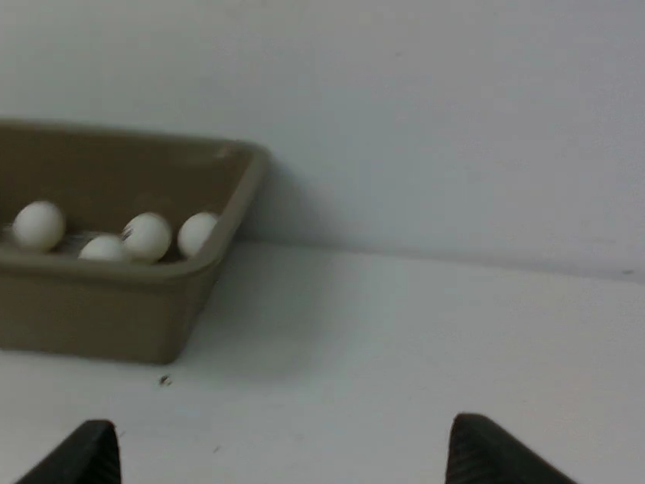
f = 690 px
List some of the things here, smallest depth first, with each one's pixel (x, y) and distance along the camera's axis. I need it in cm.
1. white ball: [103, 247]; 54.5 cm
2. white ball: [147, 237]; 57.1 cm
3. white ball: [197, 230]; 58.0 cm
4. white ball: [40, 226]; 58.5 cm

